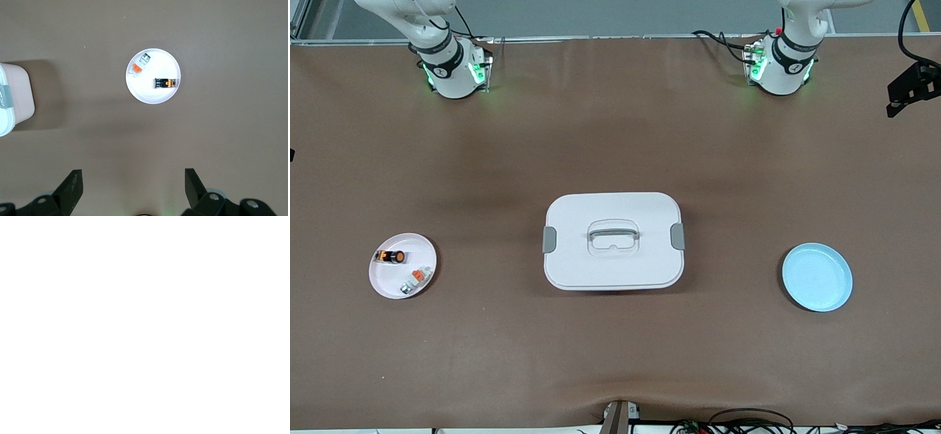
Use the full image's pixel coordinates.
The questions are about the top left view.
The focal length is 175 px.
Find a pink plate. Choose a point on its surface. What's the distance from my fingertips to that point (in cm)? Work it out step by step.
Where the fingertips would meet: pixel (133, 172), depth: about 16.4 cm
Pink plate: pixel (153, 96), depth: about 61.5 cm
Ahead = object depth - fingertip depth = 61.5 - 16.4 = 45.1 cm
Right of the fingertips: about 4.0 cm
Down from the fingertips: about -10.1 cm
Distance = sqrt(ahead^2 + right^2 + down^2) = sqrt(45.1^2 + 4.0^2 + (-10.1)^2) = 46.4 cm
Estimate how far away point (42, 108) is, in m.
0.651
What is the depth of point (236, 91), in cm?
59.5
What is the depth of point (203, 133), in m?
0.632
